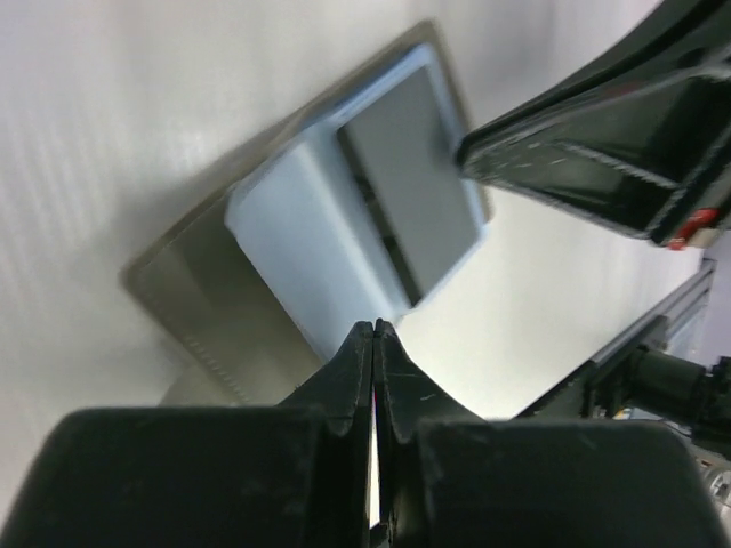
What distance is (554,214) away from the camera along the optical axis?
29.7cm

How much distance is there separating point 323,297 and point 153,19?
0.098 metres

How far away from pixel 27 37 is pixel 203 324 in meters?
0.089

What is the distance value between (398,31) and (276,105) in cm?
6.4

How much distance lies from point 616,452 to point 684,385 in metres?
0.482

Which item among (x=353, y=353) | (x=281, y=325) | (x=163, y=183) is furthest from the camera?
(x=281, y=325)

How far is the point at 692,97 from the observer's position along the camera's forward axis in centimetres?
15.9

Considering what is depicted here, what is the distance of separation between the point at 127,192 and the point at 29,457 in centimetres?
8.0

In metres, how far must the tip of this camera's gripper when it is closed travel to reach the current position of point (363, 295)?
0.029

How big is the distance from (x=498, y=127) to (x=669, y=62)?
0.193ft

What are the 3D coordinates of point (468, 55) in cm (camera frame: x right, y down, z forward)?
(4.5, -10.2, 20.6)

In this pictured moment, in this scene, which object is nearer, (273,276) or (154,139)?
(154,139)

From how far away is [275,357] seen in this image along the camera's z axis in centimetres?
17.0

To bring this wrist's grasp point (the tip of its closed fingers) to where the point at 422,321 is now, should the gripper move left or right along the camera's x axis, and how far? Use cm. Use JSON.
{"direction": "right", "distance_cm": 2.5}

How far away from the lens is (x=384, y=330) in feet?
0.432

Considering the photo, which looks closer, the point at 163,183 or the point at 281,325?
the point at 163,183

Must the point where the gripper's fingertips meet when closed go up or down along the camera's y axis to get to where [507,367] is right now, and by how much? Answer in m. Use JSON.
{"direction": "down", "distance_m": 0.044}

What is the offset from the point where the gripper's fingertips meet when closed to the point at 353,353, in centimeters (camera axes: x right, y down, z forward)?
(-0.5, 0.0, -3.8)

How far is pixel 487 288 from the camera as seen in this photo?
0.864ft

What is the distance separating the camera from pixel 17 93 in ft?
0.347

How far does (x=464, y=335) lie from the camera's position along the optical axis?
0.259 meters

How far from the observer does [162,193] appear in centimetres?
13.3

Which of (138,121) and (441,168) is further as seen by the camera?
(441,168)

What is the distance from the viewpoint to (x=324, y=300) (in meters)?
0.164

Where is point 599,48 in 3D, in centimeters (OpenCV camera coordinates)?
(14.7, -14.6, 28.5)

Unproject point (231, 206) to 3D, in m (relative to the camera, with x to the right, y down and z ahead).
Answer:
(-0.044, -0.022, 0.140)

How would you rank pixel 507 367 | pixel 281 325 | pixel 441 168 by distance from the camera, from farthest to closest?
pixel 507 367, pixel 441 168, pixel 281 325
